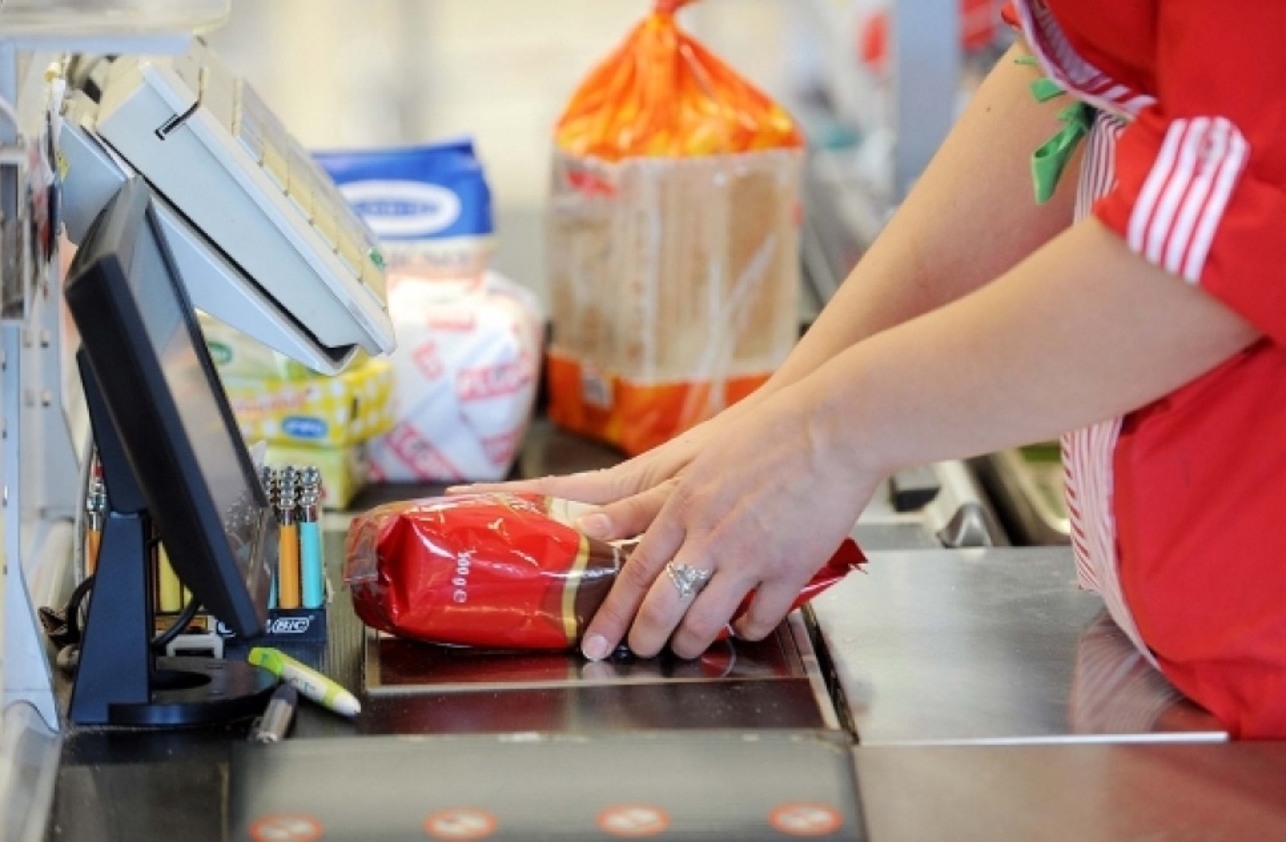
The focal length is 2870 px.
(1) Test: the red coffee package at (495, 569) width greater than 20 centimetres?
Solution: no
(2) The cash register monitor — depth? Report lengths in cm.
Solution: ~128 centimetres
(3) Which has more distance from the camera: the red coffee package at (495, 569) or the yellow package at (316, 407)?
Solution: the yellow package
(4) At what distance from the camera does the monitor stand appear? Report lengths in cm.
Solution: ~141 centimetres
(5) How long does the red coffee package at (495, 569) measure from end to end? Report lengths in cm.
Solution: ~27 centimetres
